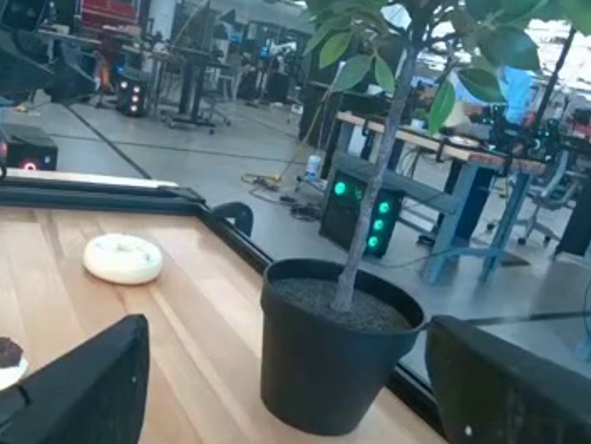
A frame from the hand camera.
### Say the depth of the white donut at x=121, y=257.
roughly 57.1 centimetres

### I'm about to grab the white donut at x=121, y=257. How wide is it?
roughly 8.3 centimetres

